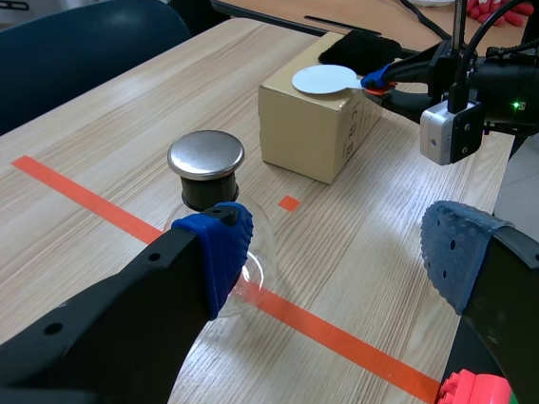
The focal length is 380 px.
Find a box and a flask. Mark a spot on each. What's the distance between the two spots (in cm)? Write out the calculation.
Box: pixel (311, 133), depth ~ 40.7 cm
Flask: pixel (205, 158), depth ~ 23.9 cm
Offset in the image plane ~ 8.4 cm
Depth offset = 40.7 - 23.9 = 16.8 cm
Distance = sqrt(offset in the image plane**2 + depth offset**2) = sqrt(8.4**2 + 16.8**2) = 18.8 cm
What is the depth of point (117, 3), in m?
0.641
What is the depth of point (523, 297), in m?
0.088
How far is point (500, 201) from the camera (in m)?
1.544
